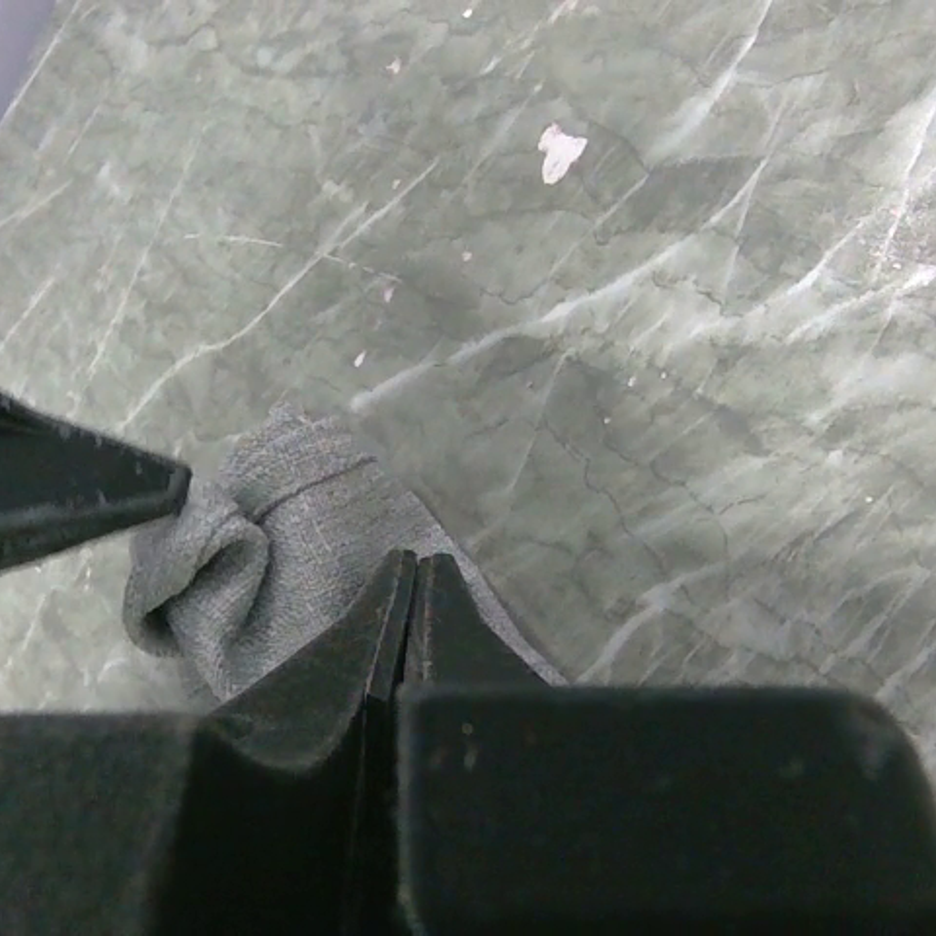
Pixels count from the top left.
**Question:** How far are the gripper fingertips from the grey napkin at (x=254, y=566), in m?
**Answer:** 0.038 metres

